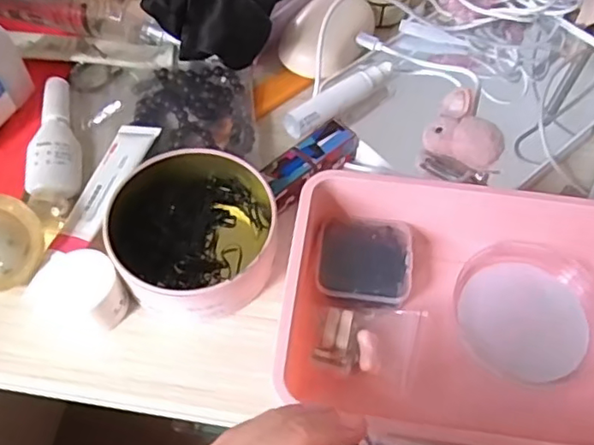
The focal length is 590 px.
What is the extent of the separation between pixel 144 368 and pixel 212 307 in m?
0.051

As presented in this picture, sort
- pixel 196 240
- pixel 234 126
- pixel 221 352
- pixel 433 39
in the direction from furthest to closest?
pixel 433 39, pixel 234 126, pixel 196 240, pixel 221 352

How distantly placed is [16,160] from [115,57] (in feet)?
0.334

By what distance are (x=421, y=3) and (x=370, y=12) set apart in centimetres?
6.6

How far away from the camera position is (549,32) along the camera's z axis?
1.565ft

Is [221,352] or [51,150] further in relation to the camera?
[51,150]

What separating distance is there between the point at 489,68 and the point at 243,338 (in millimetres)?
301

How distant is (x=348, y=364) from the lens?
1.036 ft

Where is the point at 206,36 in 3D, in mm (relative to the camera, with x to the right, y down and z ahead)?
(-57, -117, 371)

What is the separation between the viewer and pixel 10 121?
15.94 inches

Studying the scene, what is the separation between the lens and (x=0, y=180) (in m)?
0.389

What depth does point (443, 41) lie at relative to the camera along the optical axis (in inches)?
17.89

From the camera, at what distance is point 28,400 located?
65.6cm

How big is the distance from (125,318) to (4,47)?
195 millimetres

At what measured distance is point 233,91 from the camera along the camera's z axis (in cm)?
43.4

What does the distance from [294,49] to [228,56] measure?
58 mm

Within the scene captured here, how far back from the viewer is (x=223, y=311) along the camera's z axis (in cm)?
33.1

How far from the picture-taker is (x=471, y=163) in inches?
14.47

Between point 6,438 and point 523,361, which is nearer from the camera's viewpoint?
point 523,361

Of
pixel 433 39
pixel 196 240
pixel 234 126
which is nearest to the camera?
pixel 196 240

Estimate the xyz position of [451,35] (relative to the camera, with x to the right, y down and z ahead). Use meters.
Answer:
(0.120, -0.145, 0.458)

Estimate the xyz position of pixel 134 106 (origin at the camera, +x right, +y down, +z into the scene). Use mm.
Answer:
(-114, -82, 415)

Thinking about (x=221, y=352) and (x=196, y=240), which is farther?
(x=196, y=240)
